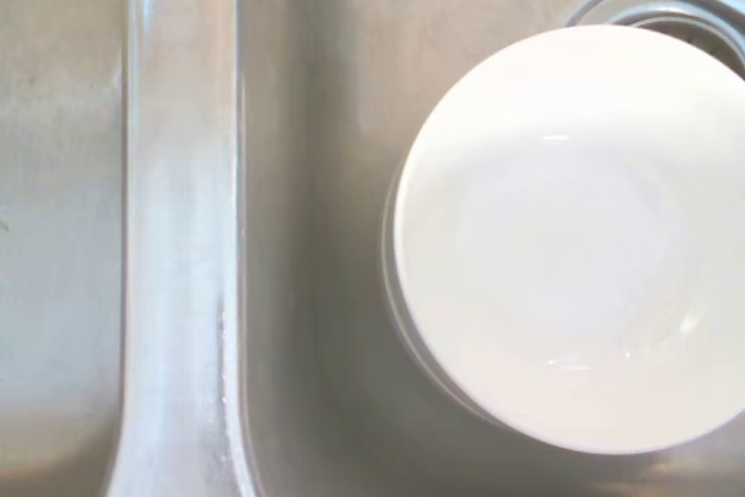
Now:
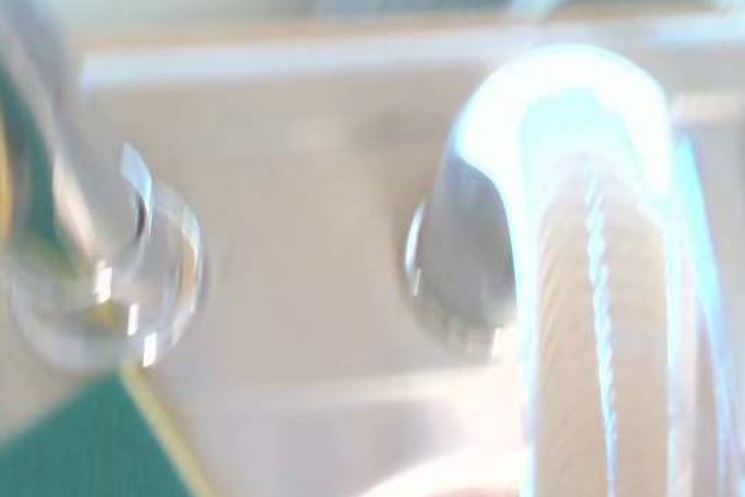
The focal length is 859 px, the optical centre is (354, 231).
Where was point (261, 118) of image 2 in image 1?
out of view
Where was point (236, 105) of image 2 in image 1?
out of view
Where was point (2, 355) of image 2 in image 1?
out of view
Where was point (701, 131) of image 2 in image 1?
out of view
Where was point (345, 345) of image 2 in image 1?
out of view
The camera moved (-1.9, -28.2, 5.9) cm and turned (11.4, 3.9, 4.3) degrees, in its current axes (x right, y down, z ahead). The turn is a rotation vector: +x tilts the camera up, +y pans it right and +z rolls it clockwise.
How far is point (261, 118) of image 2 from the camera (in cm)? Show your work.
Same point in image 1: out of view, so can't triangulate
Depth by eye ≈ 25.6 cm
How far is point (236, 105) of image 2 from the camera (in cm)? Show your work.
Same point in image 1: out of view, so can't triangulate
Depth by eye ≈ 25.6 cm
